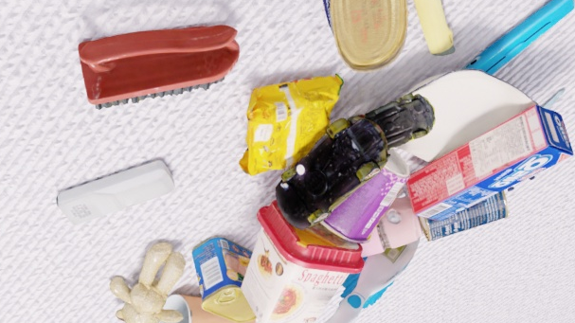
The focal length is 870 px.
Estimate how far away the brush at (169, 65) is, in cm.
79.9
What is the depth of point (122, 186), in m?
0.959
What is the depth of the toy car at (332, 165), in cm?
94.7
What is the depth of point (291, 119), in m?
0.921
